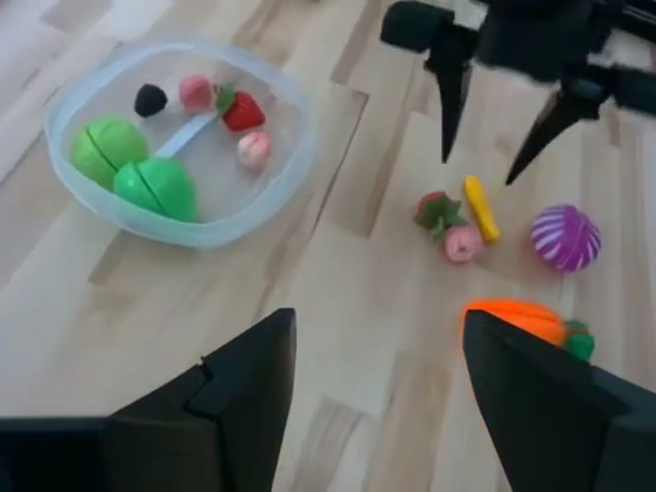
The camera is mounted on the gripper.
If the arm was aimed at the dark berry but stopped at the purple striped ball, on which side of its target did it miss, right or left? right
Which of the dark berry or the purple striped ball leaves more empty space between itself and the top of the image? the purple striped ball
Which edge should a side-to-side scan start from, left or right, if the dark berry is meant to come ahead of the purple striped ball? left
